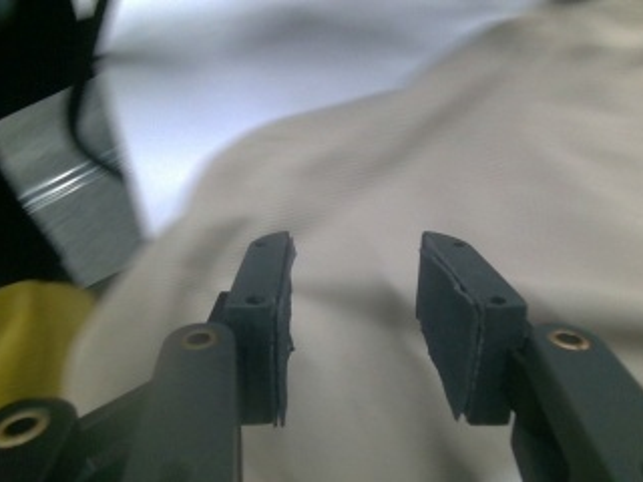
Please verify whether the lens is less than 8 centimetres from the spot at pixel [197, 193].
a) Yes b) No
-> b
Give the depth of the spot at pixel [181, 123] relative to the camera.
a) 43.1 centimetres b) 176.6 centimetres c) 21.3 centimetres d) 87.2 centimetres
-> c
depth from camera for the spot at pixel [527, 103]
a) 18.2 centimetres b) 9.0 centimetres
-> a
